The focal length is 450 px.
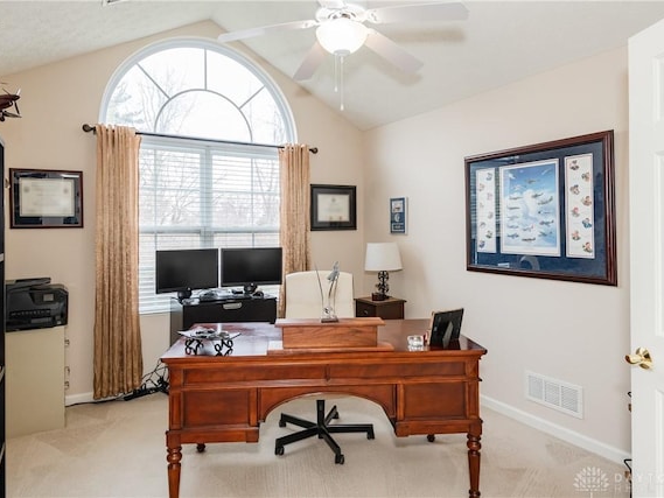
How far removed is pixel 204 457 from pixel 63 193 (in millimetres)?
2360

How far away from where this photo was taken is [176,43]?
4205 mm

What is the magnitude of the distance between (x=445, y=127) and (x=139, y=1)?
8.44 feet

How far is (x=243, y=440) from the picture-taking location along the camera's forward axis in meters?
2.14

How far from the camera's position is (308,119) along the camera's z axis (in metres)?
4.74

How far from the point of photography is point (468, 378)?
7.38 feet

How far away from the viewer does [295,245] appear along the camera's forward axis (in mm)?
4553

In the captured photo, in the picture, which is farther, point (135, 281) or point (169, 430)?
point (135, 281)

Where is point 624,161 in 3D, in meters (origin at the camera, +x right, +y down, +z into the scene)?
(1.72, -0.52, 2.67)

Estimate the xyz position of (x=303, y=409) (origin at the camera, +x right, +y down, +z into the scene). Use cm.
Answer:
(-22, 127, 356)

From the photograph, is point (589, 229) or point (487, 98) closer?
point (589, 229)

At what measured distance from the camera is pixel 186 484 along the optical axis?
2522 mm

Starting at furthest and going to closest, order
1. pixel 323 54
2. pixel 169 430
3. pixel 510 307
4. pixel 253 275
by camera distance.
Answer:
1. pixel 253 275
2. pixel 510 307
3. pixel 323 54
4. pixel 169 430

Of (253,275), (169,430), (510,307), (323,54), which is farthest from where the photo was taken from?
(253,275)

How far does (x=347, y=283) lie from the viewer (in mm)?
3407

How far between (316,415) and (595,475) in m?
1.76

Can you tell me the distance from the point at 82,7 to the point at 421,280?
133 inches

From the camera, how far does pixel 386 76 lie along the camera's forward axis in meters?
3.89

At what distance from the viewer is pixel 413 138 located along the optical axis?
4339 mm

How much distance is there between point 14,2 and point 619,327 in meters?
3.93

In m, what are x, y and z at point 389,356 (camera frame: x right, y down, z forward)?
(0.28, 0.52, 2.20)

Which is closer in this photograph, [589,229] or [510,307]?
[589,229]

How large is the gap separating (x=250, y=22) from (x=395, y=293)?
2880mm
